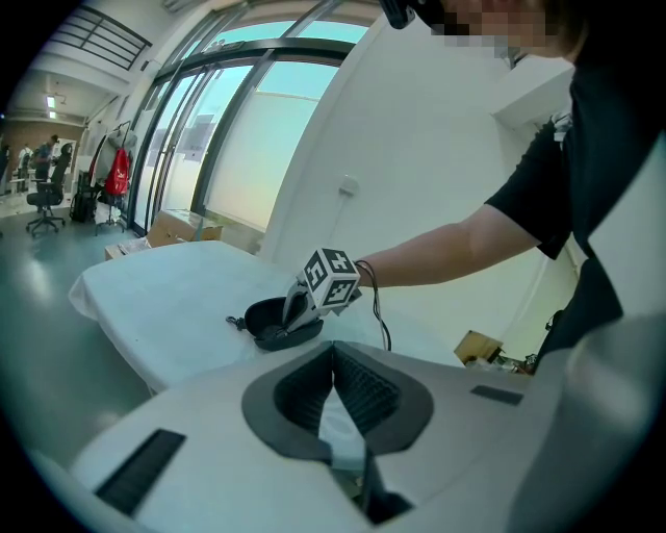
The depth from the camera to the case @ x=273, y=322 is 33.7 cm.
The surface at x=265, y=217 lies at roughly 127.9 cm from the camera.
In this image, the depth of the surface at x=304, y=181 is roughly 86.1 cm.
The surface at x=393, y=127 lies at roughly 74.1 cm from the camera.
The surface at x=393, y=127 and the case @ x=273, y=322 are 116.5 cm apart.
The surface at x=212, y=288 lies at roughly 37.0 cm from the camera.
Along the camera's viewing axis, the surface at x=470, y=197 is 78.7 cm out.
